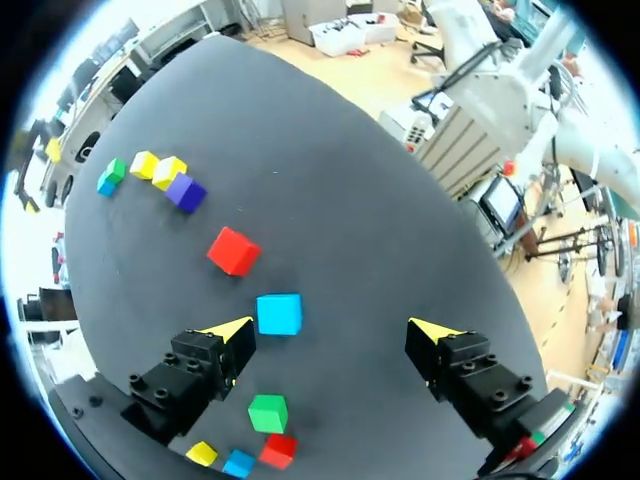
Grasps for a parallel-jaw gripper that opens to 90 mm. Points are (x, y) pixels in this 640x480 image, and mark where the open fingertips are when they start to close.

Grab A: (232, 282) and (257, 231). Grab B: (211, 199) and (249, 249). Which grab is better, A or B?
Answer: A

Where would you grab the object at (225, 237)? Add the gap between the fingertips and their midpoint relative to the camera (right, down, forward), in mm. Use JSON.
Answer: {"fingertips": [[212, 234], [270, 274]], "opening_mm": 74, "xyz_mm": [-84, 8, 183]}

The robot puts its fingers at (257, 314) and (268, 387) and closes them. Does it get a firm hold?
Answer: No

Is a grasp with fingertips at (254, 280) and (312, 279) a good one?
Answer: No

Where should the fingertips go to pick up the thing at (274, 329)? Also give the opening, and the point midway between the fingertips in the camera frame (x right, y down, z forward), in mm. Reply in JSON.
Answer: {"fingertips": [[255, 310], [313, 311]], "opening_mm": 53, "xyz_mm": [-40, 58, 174]}

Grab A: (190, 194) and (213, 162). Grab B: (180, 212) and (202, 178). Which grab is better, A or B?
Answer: B

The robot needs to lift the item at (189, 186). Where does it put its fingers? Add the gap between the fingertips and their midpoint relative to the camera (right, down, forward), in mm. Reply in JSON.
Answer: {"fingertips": [[180, 218], [199, 172]], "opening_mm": 57, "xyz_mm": [-157, -55, 193]}

